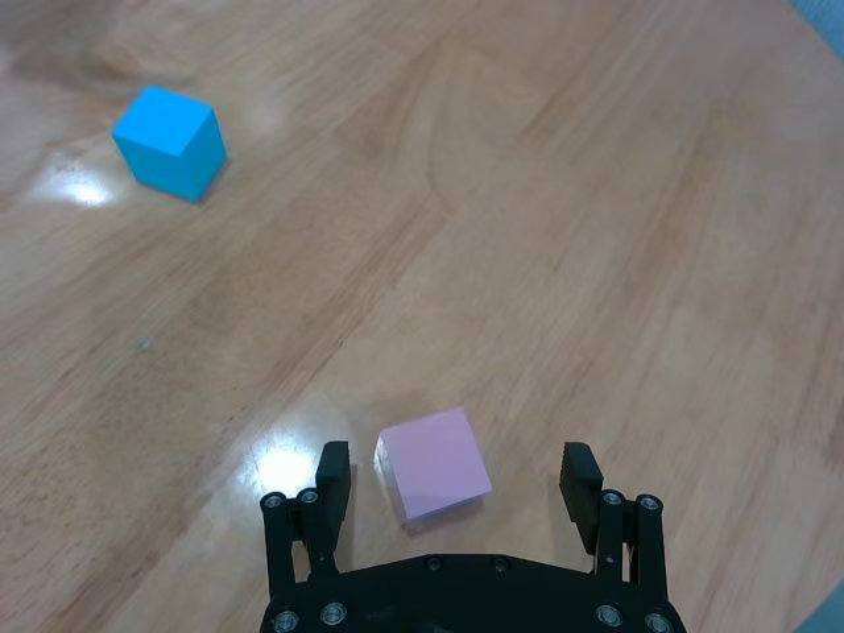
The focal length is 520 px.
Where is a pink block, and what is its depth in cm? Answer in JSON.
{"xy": [434, 464], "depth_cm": 16.9}
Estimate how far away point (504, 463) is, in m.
0.20
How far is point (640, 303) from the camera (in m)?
0.24
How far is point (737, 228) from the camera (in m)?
0.27
